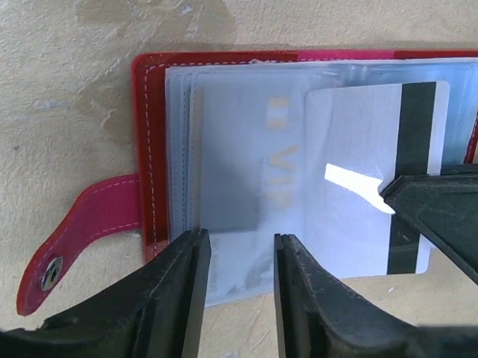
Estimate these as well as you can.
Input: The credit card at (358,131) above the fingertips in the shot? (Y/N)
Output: Y
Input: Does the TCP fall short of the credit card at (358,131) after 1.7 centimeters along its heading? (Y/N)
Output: Y
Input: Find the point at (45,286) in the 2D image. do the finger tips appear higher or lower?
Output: higher
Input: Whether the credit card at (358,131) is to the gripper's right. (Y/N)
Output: Y
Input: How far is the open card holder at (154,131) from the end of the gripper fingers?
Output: 4.8 centimeters
